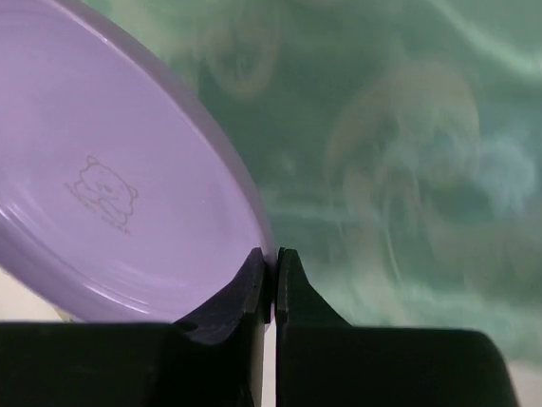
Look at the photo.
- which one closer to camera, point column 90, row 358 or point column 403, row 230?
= point column 90, row 358
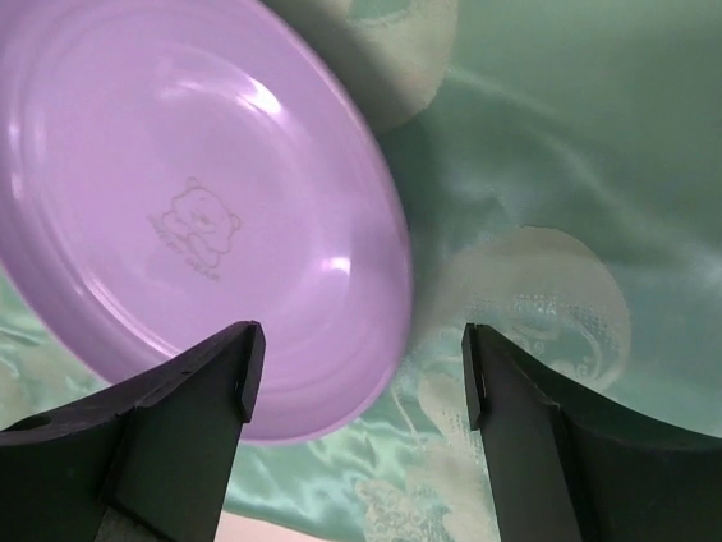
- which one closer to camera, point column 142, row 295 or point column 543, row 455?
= point column 543, row 455
